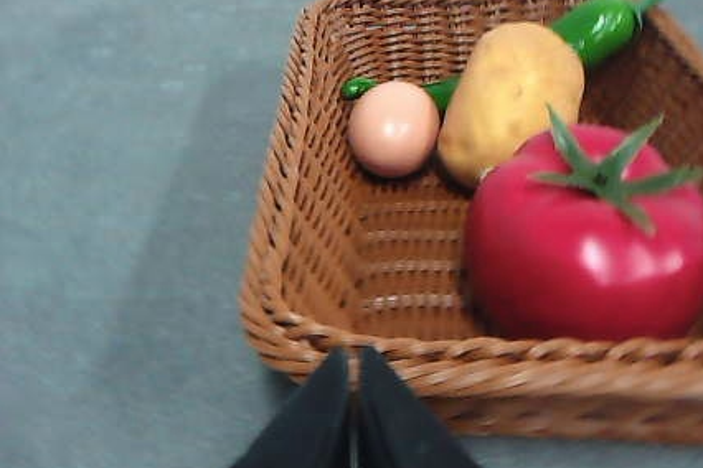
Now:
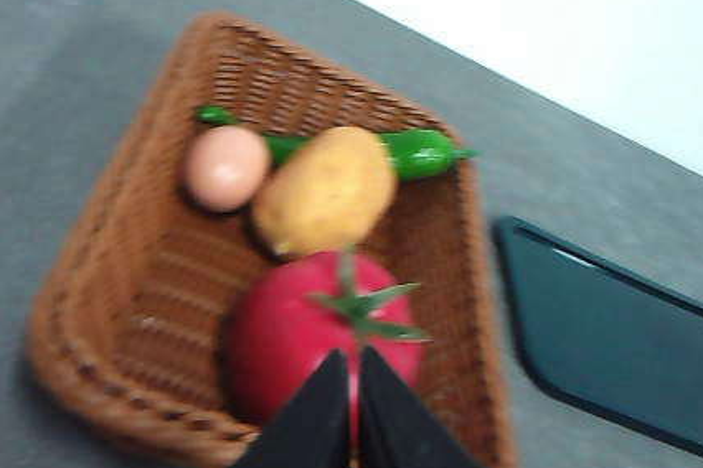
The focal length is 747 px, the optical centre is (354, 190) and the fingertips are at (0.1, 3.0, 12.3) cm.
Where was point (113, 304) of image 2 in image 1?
[333, 290]
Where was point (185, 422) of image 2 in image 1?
[450, 359]
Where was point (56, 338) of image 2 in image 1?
[274, 319]
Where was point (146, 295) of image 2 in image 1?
[367, 279]
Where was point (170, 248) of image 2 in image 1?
[374, 227]
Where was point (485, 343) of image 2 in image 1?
out of view
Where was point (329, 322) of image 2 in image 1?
[570, 200]
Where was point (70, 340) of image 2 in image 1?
[288, 316]
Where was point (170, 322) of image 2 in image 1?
[404, 295]
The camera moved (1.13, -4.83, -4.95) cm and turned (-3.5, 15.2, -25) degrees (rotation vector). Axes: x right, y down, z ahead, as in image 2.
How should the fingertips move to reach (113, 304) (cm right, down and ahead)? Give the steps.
Same point in image 1: (333, 290)
Lens distortion: small
Corrected for the turn = (333, 290) rotated by (3.5, -15.2, 25) degrees = (102, 186)
Shift in y = 186 - 304 = -118 px
Pixels from centre = 186 - 190 = -4 px
Depth = (focal length · move down - pixels from centre · move ahead) / shift = (747 · (-4.83) - (-4) · (-4.95)) / (-118) = (-3608.01 - 19.8) / (-118) = -3627.81 / (-118) = 30.7 cm
Right of the camera = (x - centre x) · depth / focal length = (113 - 354) · 30.7 / 747 = -9.9 cm
Down from the camera = (y - centre y) · depth / focal length = (304 - 190) · 30.7 / 747 = 4.7 cm
Offset = (right, down, depth) - fingertips = (-9.9, 4.7, 30.7) - (0.1, 3.0, 12.3) = (-10.0, 1.7, 18.4) cm
Between the fingers? no
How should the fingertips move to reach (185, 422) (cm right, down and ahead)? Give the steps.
Same point in image 1: (450, 359)
Lens distortion: small
Corrected for the turn = (450, 359) rotated by (3.5, -15.2, 25) degrees = (186, 296)
Shift in y = 296 - 422 = -126 px
Pixels from centre = 296 - 190 = 106 px
Depth = (focal length · move down - pixels from centre · move ahead) / shift = (747 · (-4.83) - 106 · (-4.95)) / (-126) = (-3608.01 - (-524.7)) / (-126) = -3083.31 / (-126) = 24.5 cm
Right of the camera = (x - centre x) · depth / focal length = (185 - 354) · 24.5 / 747 = -5.5 cm
Down from the camera = (y - centre y) · depth / focal length = (422 - 190) · 24.5 / 747 = 7.6 cm
Offset = (right, down, depth) - fingertips = (-5.5, 7.6, 24.5) - (0.1, 3.0, 12.3) = (-5.6, 4.6, 12.2) cm
Between the fingers? no
